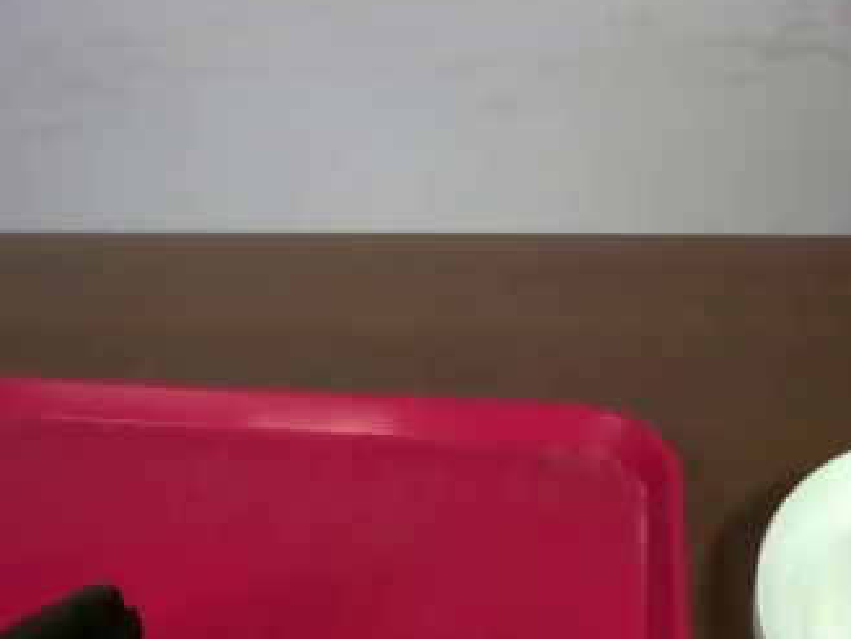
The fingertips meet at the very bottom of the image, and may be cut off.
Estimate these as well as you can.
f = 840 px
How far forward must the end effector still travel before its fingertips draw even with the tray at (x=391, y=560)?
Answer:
approx. 0.194 metres
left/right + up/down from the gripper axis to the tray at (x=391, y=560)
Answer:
0.057 metres to the left / 0.155 metres down
